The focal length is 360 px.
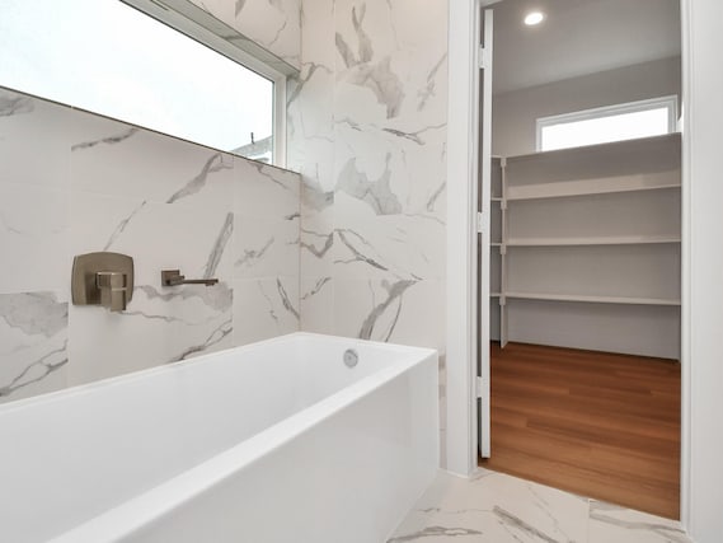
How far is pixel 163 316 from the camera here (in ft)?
4.78

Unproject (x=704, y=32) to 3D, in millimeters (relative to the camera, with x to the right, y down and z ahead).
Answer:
(1137, -790, 1155)

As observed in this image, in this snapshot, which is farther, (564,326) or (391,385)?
(564,326)

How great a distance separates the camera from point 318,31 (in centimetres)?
201

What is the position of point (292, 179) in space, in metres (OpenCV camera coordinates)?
(-0.38, -0.51, 2.04)

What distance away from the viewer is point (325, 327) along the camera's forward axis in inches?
78.3

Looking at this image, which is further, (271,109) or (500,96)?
(500,96)

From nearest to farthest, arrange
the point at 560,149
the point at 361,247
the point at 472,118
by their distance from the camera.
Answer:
the point at 472,118, the point at 361,247, the point at 560,149

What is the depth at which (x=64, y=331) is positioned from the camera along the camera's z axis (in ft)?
3.93

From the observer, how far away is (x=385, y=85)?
177cm

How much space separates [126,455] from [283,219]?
1.22 meters

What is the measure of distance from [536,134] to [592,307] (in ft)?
6.24

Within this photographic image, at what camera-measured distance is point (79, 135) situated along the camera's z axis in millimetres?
1212

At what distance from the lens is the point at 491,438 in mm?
1882

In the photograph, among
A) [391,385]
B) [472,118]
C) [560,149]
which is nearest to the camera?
[391,385]

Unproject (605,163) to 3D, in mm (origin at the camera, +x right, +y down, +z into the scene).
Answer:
(2376, -1048, 3431)

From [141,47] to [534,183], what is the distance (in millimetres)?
3552

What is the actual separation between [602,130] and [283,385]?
389 cm

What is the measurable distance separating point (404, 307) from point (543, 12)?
8.22 ft

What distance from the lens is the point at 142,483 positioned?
1210mm

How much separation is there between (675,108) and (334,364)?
387 cm

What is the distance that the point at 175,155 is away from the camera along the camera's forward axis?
147 cm
